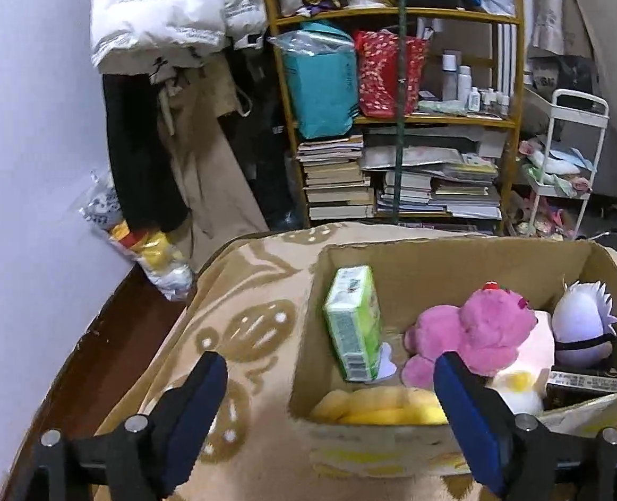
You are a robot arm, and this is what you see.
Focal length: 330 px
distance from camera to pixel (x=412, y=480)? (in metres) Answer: 0.185 metres
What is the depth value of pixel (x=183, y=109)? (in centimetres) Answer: 76.7 centimetres
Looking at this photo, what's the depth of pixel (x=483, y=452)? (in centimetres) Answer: 6.3 centimetres
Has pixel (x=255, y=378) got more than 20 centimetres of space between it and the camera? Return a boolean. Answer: true
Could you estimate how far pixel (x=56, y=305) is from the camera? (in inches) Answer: 30.0 inches
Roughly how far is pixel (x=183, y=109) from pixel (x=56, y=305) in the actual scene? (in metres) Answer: 0.679 metres
